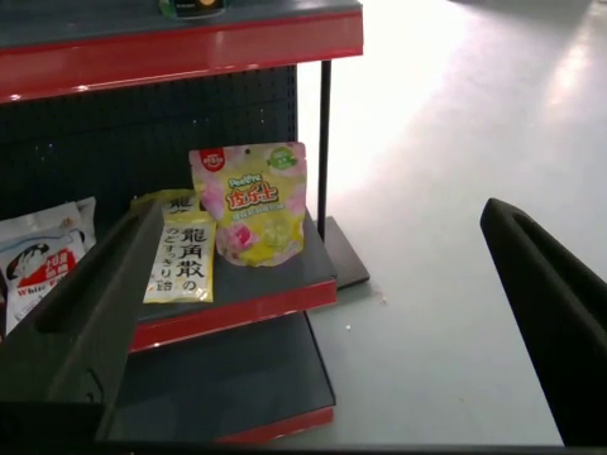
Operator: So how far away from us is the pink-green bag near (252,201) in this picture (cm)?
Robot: 63.8
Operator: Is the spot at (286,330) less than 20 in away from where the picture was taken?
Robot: No.
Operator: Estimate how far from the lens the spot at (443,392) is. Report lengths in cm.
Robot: 113.7
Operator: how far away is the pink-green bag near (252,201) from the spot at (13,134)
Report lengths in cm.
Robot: 41.9
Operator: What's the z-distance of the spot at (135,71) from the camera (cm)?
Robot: 35.3
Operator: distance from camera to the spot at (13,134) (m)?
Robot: 0.669
